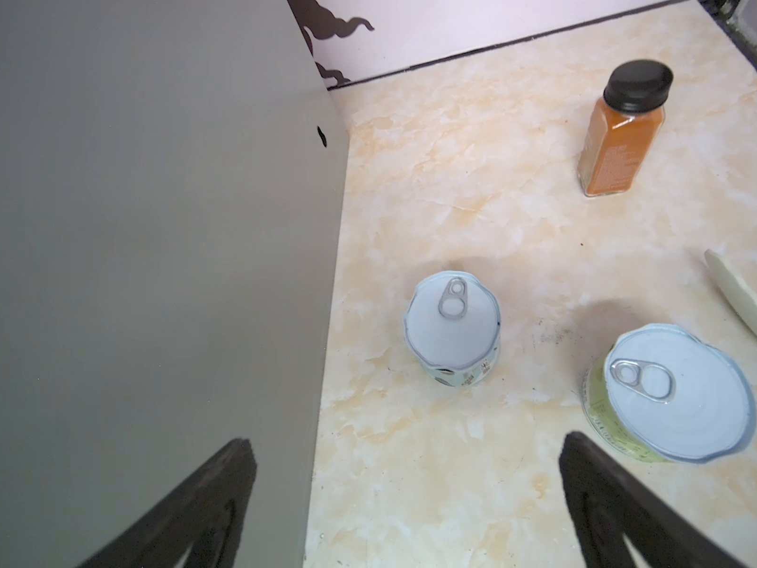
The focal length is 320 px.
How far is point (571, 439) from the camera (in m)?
0.09
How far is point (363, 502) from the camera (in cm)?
25.4
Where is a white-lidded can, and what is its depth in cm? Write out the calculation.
Position in the image: (452, 320)
Endpoints: (404, 328), (499, 328)
Size in the image = 499 - 404 = 95 px
Actual size ≈ 7.1 cm
Depth = focal length · actual size / size in the image = 320 · 7.1 / 95 = 23.9 cm
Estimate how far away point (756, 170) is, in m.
0.30
